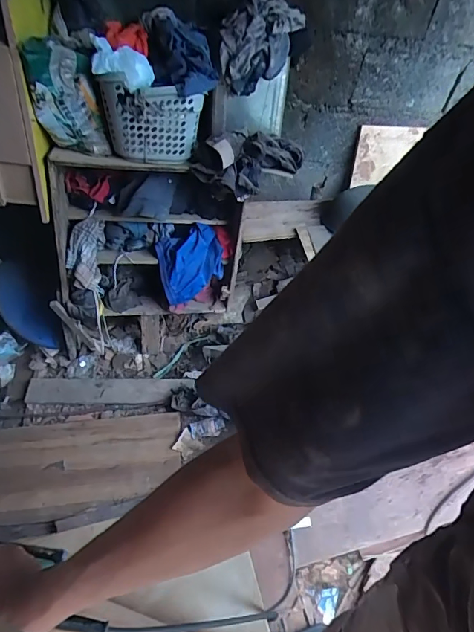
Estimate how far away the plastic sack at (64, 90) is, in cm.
119.5
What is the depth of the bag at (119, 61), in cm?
117.2
